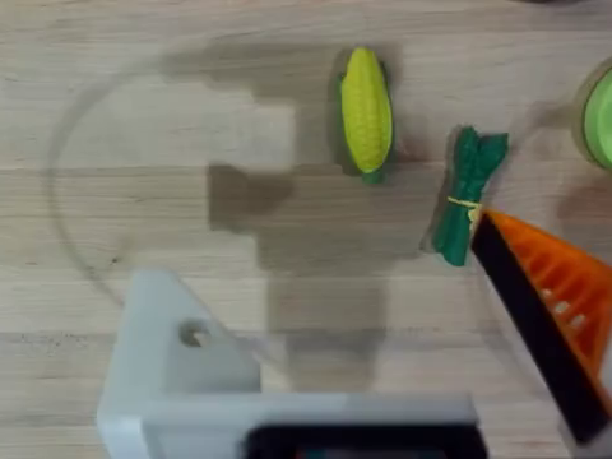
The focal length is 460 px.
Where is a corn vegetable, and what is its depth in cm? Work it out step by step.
Location: (365, 107)
Edge pixels: (360, 47), (372, 183)
Apparent size = sqrt((372 - 360)**2 + (183 - 47)**2) = 137 px
Actual size ~ 10.0 cm
Distance from the camera = focal length * actual size / apparent size = 460 * 10.0 / 137 = 33.6 cm
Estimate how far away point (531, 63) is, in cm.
35.7
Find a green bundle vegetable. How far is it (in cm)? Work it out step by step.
Location: (467, 195)
Edge pixels: (453, 264), (484, 137)
Apparent size = sqrt((484 - 453)**2 + (264 - 137)**2) = 131 px
Actual size ~ 10.0 cm
Distance from the camera = focal length * actual size / apparent size = 460 * 10.0 / 131 = 35.1 cm
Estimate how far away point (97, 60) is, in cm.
36.5
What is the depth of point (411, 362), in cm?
37.8
